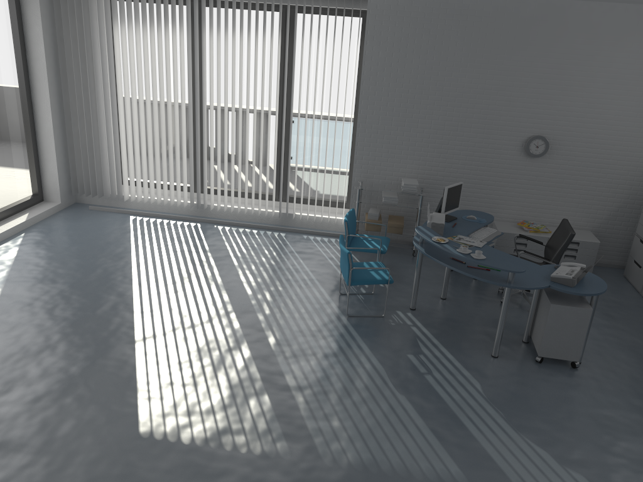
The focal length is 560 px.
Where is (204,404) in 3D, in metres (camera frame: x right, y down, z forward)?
(-0.89, 1.24, 4.23)

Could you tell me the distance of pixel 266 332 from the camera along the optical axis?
527 centimetres

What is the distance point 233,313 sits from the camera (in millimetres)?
5573

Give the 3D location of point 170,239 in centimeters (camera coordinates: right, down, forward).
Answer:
(-198, -2, 730)

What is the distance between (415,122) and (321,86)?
147 centimetres

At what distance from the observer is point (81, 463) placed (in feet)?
11.8

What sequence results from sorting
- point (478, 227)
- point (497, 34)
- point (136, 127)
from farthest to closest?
point (136, 127)
point (497, 34)
point (478, 227)

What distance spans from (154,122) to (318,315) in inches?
152

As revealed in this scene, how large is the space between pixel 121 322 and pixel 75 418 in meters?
1.38

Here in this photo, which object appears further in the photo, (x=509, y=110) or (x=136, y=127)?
(x=136, y=127)

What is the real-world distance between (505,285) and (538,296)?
0.62m

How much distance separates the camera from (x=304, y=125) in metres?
7.93

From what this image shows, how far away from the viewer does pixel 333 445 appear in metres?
3.91

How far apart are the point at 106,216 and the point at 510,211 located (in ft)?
18.4

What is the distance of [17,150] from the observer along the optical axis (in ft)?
24.5

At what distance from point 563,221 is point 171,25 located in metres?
5.71

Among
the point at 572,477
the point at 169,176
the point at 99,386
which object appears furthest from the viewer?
the point at 169,176

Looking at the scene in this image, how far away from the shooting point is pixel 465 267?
5.11 metres

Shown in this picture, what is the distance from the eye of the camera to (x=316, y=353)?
197 inches

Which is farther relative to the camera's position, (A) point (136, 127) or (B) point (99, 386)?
(A) point (136, 127)

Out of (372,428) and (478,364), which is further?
(478,364)

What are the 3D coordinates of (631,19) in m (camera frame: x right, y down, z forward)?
(3.55, -2.54, 6.38)

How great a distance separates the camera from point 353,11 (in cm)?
725
